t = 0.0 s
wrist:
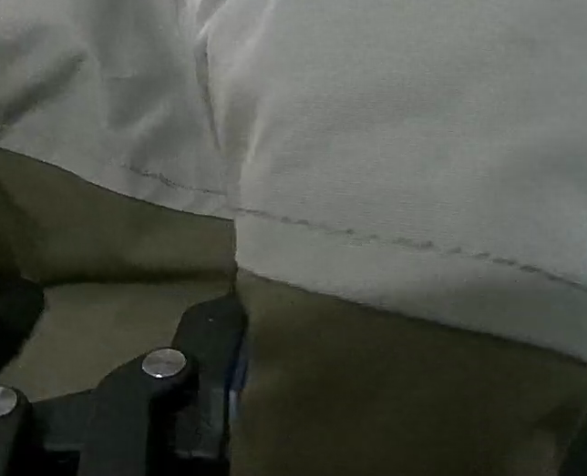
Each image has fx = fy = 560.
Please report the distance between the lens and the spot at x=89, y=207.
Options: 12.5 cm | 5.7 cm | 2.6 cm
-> 12.5 cm
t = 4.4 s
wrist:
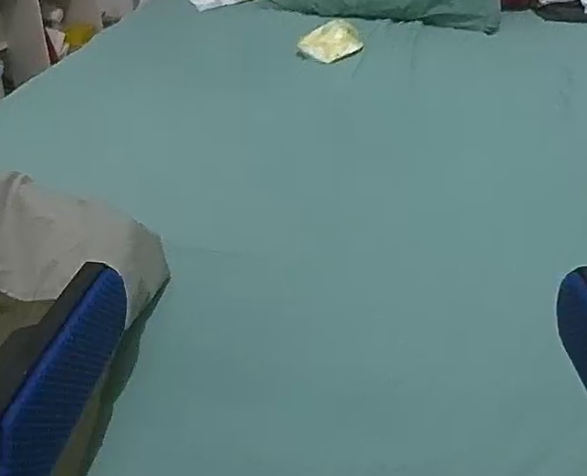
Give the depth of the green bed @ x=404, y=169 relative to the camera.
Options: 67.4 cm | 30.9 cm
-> 67.4 cm
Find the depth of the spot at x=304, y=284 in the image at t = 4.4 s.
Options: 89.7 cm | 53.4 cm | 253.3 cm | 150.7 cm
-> 53.4 cm
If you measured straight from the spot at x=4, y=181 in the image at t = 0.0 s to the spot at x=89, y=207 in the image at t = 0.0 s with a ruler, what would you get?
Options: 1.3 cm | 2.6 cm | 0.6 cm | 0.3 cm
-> 2.6 cm
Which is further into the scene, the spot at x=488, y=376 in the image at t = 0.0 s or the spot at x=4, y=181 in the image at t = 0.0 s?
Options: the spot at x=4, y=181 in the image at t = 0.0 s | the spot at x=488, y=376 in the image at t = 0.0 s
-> the spot at x=4, y=181 in the image at t = 0.0 s
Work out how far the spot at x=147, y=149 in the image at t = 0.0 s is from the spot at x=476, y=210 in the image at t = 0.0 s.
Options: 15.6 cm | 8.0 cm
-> 8.0 cm
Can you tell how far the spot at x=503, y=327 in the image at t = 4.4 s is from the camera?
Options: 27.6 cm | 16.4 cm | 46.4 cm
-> 46.4 cm
